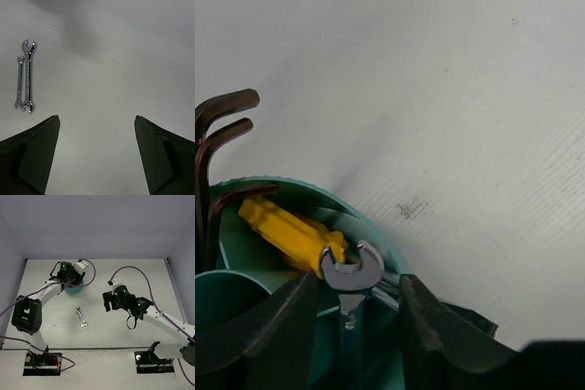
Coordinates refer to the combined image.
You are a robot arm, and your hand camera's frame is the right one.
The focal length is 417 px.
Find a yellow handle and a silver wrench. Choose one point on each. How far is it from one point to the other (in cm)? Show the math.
Yellow handle: at (292, 238), depth: about 17.4 cm
Silver wrench: at (352, 272), depth: about 17.3 cm
Offset across the image: about 2.9 cm
Depth offset = 17.4 - 17.3 = 0.1 cm
Distance = sqrt(offset across the image^2 + depth offset^2) = sqrt(2.9^2 + 0.1^2) = 2.9 cm
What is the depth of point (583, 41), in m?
0.260
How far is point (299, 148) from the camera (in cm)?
29.2
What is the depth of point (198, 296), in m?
0.175
